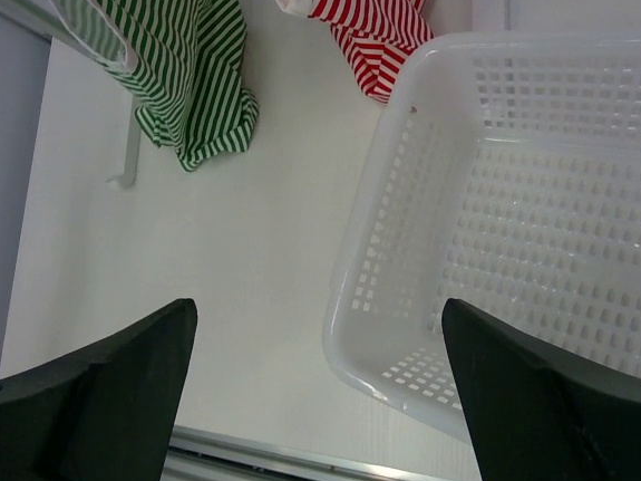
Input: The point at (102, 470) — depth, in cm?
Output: 8.5
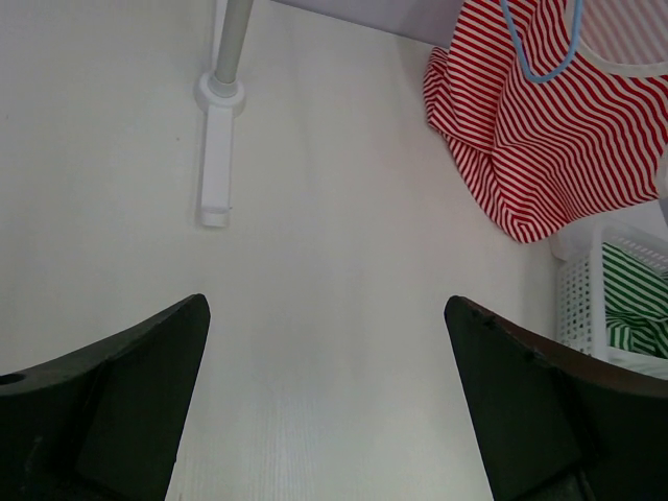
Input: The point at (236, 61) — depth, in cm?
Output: 45.9
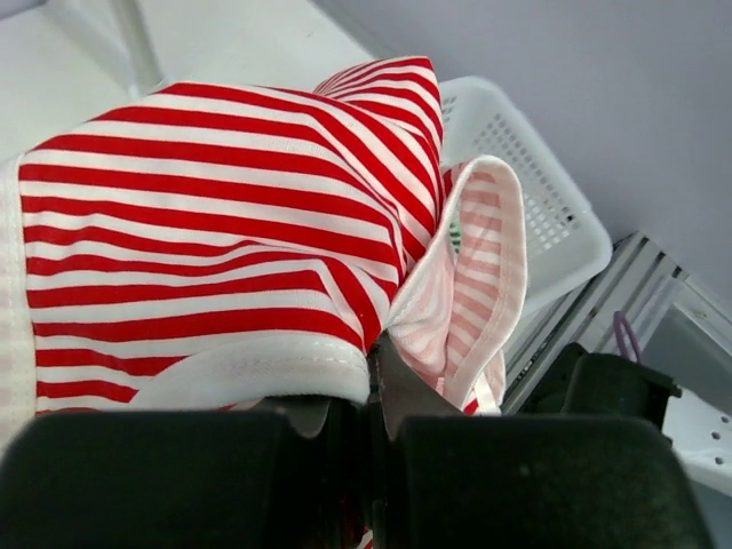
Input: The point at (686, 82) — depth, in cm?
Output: 46.6
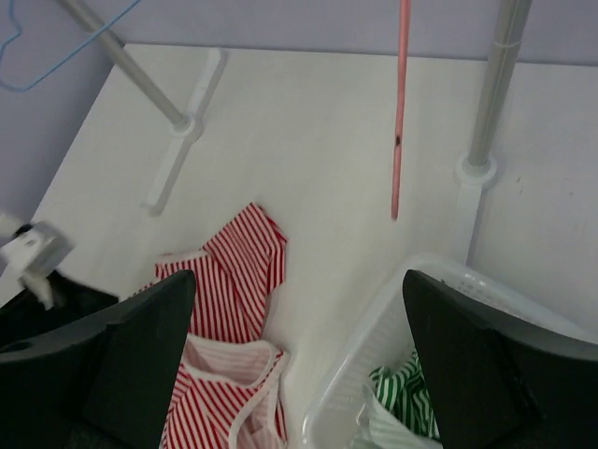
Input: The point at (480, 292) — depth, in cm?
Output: 39.8
